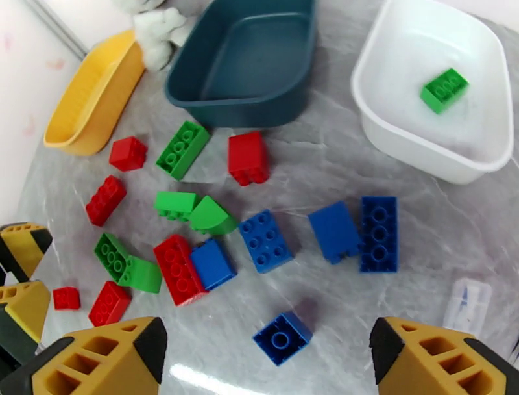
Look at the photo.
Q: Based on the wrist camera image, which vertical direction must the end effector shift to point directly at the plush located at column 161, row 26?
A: Judging by the wrist camera, the tool tip reaches alignment with the plush located at column 161, row 26 by moving up.
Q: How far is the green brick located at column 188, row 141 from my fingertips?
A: Straight-line range from the fingertips to the green brick located at column 188, row 141: 25 cm.
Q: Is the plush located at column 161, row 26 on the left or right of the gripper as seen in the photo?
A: To grasp the plush located at column 161, row 26, the jaws have to slide left.
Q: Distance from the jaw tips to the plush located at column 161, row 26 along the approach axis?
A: The along-axis distance from the fingertips to the plush located at column 161, row 26 works out to 32 cm.
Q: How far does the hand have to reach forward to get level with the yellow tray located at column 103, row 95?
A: Ignoring sideways offset, the yellow tray located at column 103, row 95 is ahead of the fingertips along the tool axis by 30 cm.
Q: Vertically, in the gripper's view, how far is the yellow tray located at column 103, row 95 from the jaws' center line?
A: The TCP, moving up or down in the tool frame to center on the yellow tray located at column 103, row 95, needs to go 7 cm up.
